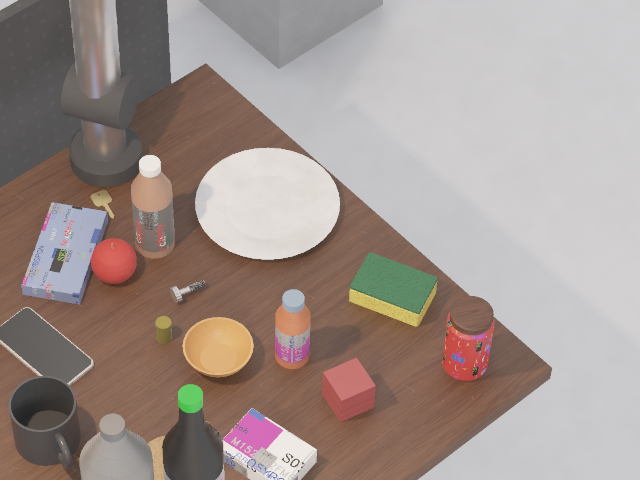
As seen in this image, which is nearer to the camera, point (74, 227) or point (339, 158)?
point (74, 227)

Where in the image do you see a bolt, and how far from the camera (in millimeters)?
[184,291], 2825 millimeters

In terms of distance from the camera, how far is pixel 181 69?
405.9 cm

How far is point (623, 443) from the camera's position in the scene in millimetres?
3523

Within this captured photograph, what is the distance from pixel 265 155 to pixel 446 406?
1.667 feet

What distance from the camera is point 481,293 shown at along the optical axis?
12.211 feet

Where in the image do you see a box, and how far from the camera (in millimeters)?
(64, 253), 2852 millimeters

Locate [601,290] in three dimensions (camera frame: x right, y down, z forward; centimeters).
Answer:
(52.8, 9.5, 373.3)

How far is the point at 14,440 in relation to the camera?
8.740ft

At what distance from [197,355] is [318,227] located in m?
0.283

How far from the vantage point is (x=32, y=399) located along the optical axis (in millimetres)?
2678

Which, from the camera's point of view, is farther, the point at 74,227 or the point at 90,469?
the point at 74,227

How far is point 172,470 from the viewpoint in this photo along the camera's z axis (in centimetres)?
245.3

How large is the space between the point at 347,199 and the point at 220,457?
622 millimetres

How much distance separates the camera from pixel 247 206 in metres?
2.940

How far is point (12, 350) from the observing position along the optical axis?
9.069ft

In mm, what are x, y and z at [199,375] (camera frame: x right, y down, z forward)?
(-167, 188, 2755)

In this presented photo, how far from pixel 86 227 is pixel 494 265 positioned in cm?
110.8

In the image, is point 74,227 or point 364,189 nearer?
point 74,227
